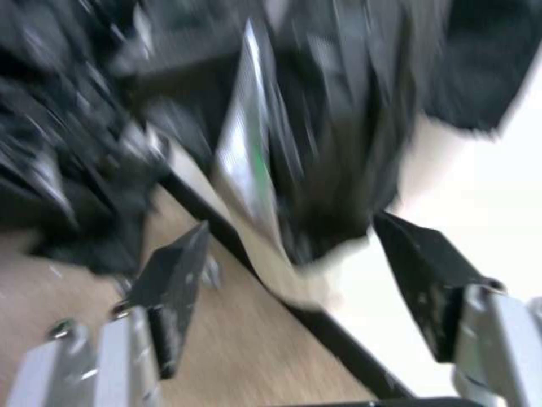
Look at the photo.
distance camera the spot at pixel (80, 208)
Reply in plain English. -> The spot at pixel (80, 208) appears at a camera distance of 48.7 cm.
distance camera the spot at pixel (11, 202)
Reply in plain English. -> The spot at pixel (11, 202) appears at a camera distance of 43.6 cm.
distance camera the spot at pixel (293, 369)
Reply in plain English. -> The spot at pixel (293, 369) appears at a camera distance of 52.6 cm.
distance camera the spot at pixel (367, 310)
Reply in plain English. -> The spot at pixel (367, 310) appears at a camera distance of 50.1 cm.
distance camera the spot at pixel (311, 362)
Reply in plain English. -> The spot at pixel (311, 362) appears at a camera distance of 55.0 cm.
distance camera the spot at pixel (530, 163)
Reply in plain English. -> The spot at pixel (530, 163) appears at a camera distance of 33.6 cm.
